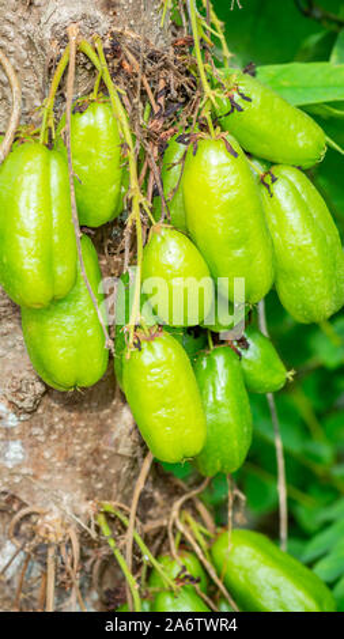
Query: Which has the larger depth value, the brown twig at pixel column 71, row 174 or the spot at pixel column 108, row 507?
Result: the spot at pixel column 108, row 507
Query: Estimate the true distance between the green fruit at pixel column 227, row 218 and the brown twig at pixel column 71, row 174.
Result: 64 millimetres
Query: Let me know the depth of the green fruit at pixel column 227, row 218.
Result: 423 millimetres
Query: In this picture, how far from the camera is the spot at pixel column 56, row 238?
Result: 416 millimetres
